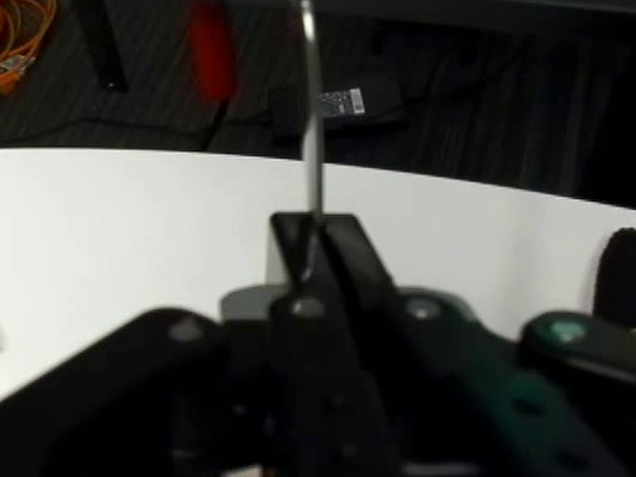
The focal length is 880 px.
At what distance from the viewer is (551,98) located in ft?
4.412

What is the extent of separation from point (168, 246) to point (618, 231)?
0.173 m

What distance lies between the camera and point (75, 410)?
0.101 metres

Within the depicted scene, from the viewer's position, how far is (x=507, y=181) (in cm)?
126.7

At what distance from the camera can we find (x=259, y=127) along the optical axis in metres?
1.369

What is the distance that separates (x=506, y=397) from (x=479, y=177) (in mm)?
1188

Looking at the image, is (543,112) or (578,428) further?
(543,112)

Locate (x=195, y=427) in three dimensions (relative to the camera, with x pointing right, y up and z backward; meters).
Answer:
(-0.017, -0.026, -0.122)

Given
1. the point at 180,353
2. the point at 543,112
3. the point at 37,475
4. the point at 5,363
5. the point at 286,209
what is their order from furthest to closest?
the point at 543,112
the point at 286,209
the point at 5,363
the point at 180,353
the point at 37,475

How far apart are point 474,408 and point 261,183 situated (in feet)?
0.921

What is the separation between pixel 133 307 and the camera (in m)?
0.346

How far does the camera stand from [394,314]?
13.3 cm

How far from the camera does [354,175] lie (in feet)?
1.241

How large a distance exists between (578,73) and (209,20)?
1.024 m

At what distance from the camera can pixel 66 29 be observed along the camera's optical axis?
1523mm

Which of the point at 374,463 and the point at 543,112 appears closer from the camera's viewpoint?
the point at 374,463

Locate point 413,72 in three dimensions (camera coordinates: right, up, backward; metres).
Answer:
(0.143, 0.258, -1.386)

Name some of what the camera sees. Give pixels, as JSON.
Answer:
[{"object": "thin handle", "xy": [312, 109]}]
